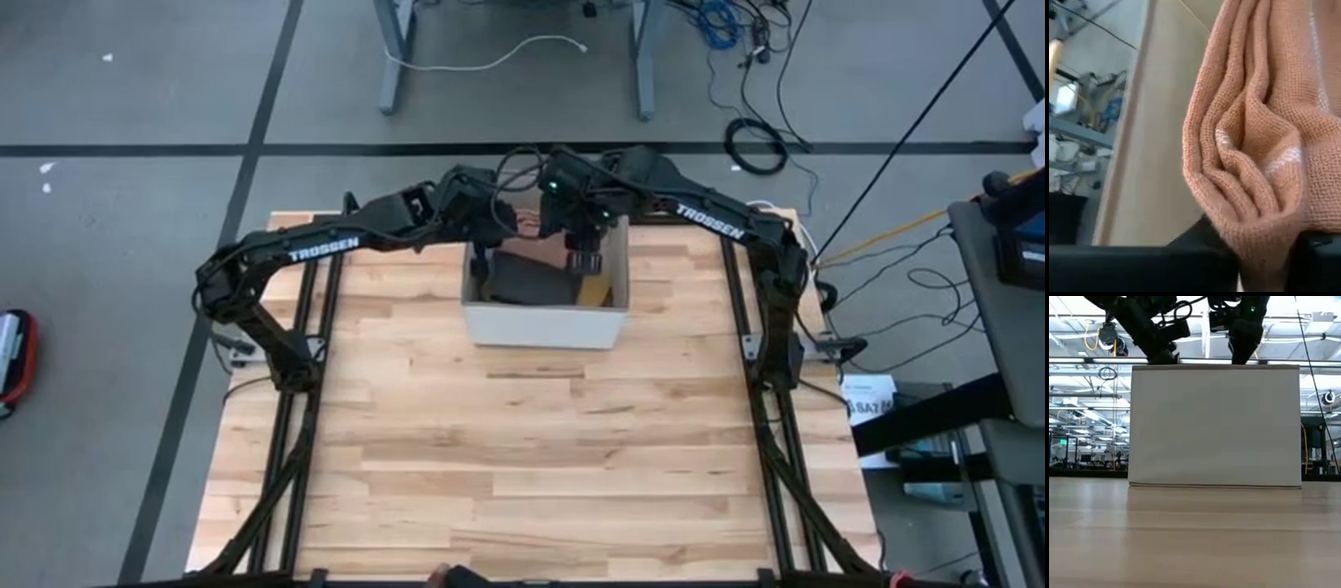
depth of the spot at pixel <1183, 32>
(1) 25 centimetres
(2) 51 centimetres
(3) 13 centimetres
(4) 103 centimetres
1
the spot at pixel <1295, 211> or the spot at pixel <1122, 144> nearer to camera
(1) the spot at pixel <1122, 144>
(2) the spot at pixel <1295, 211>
2
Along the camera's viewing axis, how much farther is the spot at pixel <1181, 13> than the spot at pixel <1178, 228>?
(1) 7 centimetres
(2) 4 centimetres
2
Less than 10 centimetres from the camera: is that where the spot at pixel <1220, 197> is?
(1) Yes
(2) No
1
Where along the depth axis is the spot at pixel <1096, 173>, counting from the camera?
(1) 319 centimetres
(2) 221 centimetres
2
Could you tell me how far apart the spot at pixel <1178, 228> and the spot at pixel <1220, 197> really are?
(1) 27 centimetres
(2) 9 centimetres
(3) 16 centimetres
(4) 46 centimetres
3
